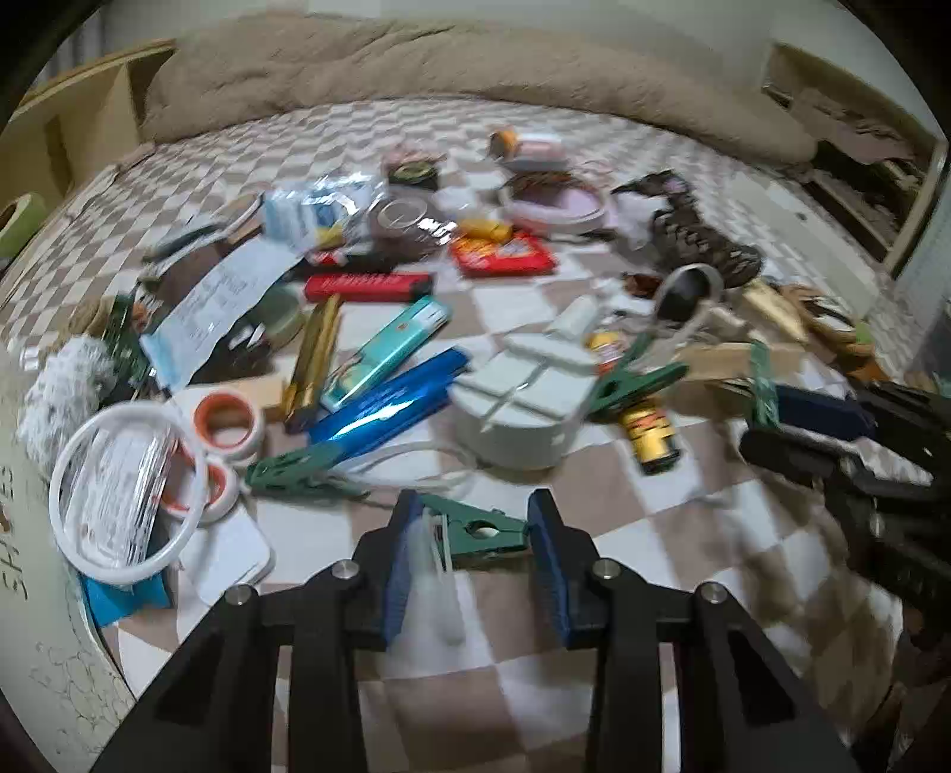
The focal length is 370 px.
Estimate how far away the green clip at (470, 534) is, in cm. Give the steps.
Actual size ~ 1.7 cm
Opposite edges: (466, 555), (477, 507)
Size in pixels = sqrt((477 - 466)**2 + (555 - 507)**2) = 49 px
Distance from the camera = focal length * actual size / size in pixels = 370 * 1.7 / 49 = 12.8 cm
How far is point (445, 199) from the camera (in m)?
0.276
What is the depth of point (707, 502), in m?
0.140
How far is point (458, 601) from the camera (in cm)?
11.5
